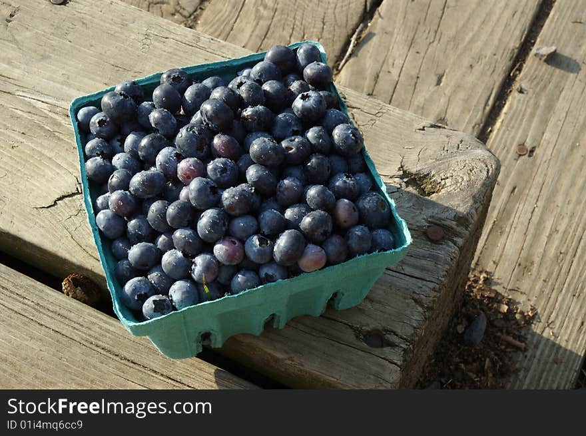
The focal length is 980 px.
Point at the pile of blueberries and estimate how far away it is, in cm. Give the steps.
Pixel: (228, 182)
Opposite edges: (95, 201), (364, 164)
Size in pixels = sqrt((364 - 95)^2 + (201 - 164)^2) = 272 px
Actual size ≈ 11.7 cm
Distance from the camera = focal length * actual size / size in pixels = 980 * 11.7 / 272 = 42.2 cm
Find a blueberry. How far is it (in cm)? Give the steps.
Pixel: (194, 141)
Opposite edges: (177, 135), (209, 146)
Size in pixels = sqrt((209 - 177)^2 + (146 - 135)^2) = 34 px
Actual size ≈ 1.5 cm
Distance from the camera = focal length * actual size / size in pixels = 980 * 1.5 / 34 = 43.2 cm
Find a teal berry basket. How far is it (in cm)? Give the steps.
Pixel: (264, 297)
Opposite edges: (85, 198), (359, 302)
Size in pixels = sqrt((359 - 85)^2 + (302 - 198)^2) = 293 px
Actual size ≈ 12.7 cm
Distance from the camera = focal length * actual size / size in pixels = 980 * 12.7 / 293 = 42.5 cm
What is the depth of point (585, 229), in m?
0.61
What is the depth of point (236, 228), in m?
0.41
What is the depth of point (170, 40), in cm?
55.0
